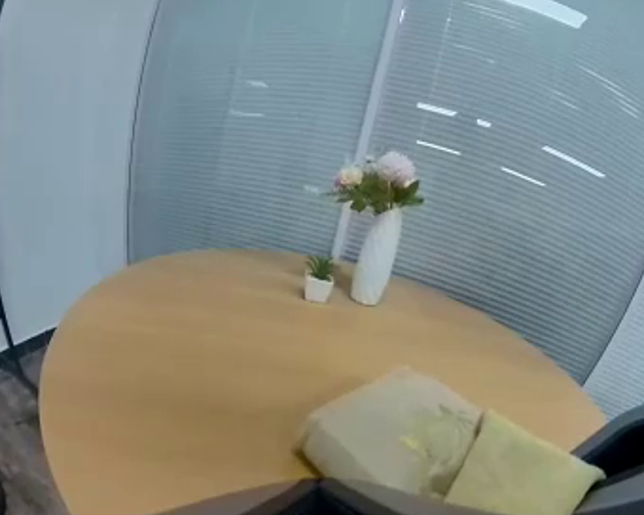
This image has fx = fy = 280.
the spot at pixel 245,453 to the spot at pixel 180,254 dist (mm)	562
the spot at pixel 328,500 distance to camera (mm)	70
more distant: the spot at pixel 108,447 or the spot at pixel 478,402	spot at pixel 478,402
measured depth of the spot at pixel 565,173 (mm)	806
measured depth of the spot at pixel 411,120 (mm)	940
